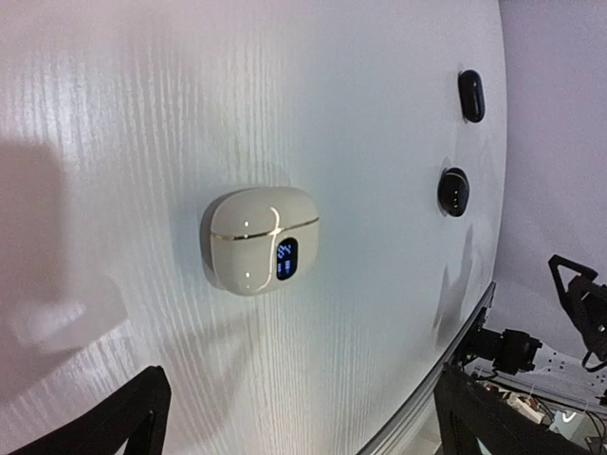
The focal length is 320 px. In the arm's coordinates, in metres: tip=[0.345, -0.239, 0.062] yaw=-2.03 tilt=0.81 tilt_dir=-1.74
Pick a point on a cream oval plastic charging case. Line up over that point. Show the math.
Cream oval plastic charging case: at (264, 227)
Where the gripper would land: (199, 316)
Offset right in the picture ≈ 0.022 m
Offset up in the picture ≈ 0.041 m
Picture right, in the arm's axes = (cos(yaw), sin(yaw)) = (cos(-2.03), sin(-2.03)) = (-0.443, -0.896)
Picture up, in the arm's axes = (-sin(yaw), cos(yaw)) = (0.896, -0.443)
Move = offset right × picture right + offset up × picture up = 0.022 × (-0.443, -0.896) + 0.041 × (0.896, -0.443) = (0.027, -0.038) m
Goal = tip + move = (0.345, -0.239) + (0.027, -0.038) = (0.372, -0.277) m
Distance to move = √(0.027² + (-0.038)²) = 0.047 m
Already lined up (within 0.02 m)? 0.047 ≥ 0.02, so no
